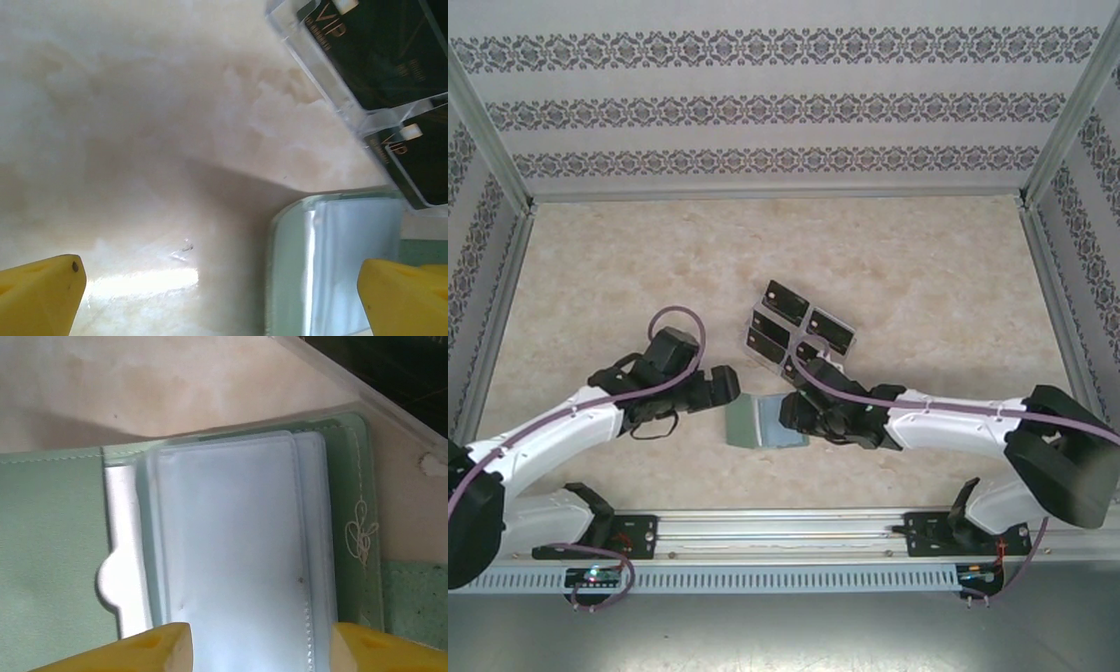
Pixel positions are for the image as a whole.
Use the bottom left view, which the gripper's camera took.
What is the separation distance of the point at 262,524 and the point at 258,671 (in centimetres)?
4.7

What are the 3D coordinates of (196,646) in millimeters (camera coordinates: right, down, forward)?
(-9, 49, 137)

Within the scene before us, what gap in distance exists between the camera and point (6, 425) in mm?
205

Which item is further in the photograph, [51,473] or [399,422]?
[51,473]

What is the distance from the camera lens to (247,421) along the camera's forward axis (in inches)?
5.03

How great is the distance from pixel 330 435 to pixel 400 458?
2.1 cm

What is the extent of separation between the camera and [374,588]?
11.0cm

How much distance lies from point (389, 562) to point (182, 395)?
0.293 feet

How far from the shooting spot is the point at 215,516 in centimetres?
12.6

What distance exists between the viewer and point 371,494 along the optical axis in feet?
0.352

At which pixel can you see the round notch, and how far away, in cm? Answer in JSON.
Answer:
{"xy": [114, 585], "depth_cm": 15.8}

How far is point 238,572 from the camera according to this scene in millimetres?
124

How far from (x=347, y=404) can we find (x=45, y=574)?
13.5 cm

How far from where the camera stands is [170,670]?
7.8cm

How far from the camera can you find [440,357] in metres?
0.069

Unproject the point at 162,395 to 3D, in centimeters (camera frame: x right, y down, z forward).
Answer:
(-2.2, -4.0, 14.6)

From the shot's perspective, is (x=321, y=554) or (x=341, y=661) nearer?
(x=341, y=661)

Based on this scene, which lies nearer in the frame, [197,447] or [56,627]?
[197,447]
